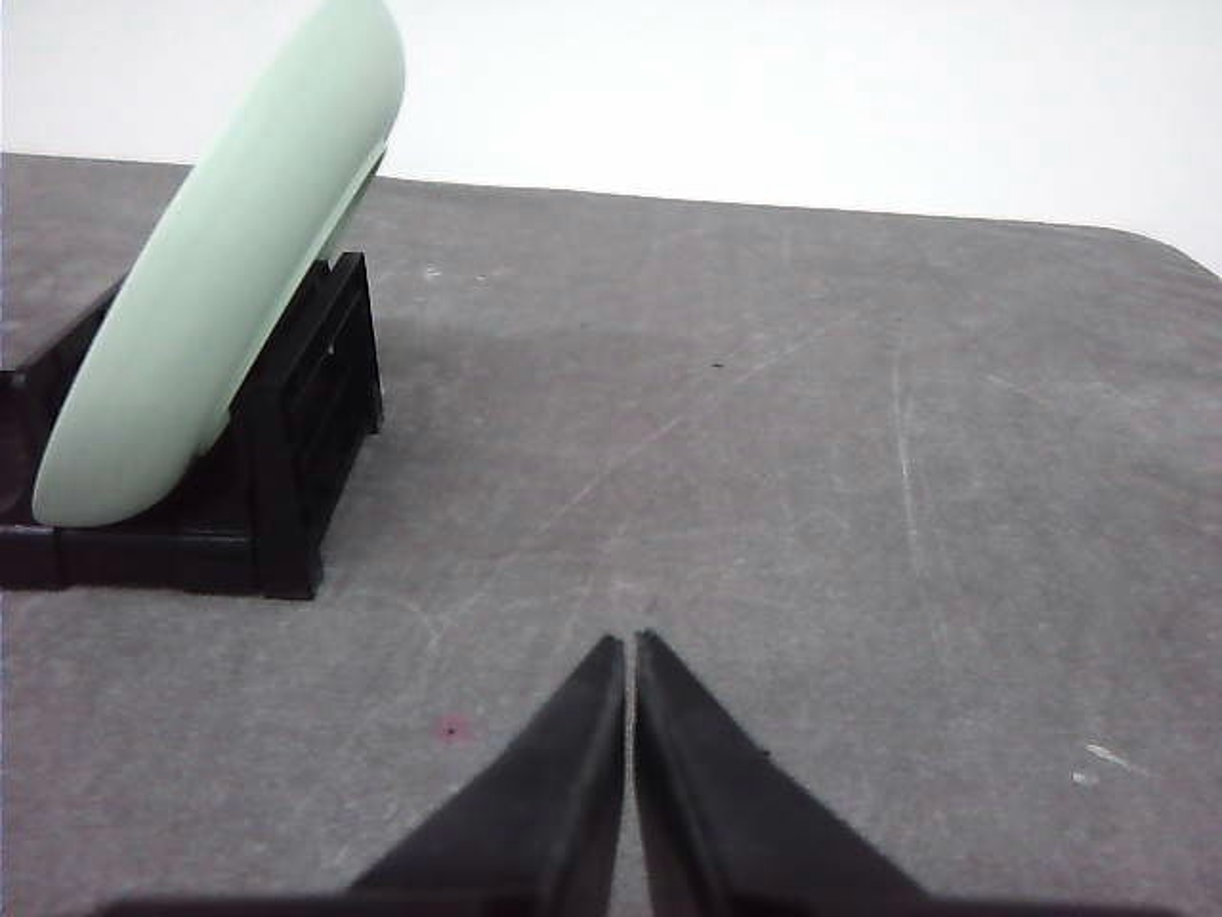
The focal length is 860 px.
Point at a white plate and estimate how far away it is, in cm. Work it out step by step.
Position in the image: (256, 211)
Endpoints: (155, 227), (284, 306)
Apparent size = √((284 - 155)² + (306 - 227)²) = 151 px
Actual size ≈ 3.9 cm
Distance from the camera = focal length · actual size / apparent size = 860 · 3.9 / 151 = 22.2 cm
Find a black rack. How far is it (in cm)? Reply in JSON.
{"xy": [239, 530], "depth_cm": 28.1}
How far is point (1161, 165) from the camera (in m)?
0.66
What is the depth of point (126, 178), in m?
0.64
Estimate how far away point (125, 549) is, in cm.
28.0
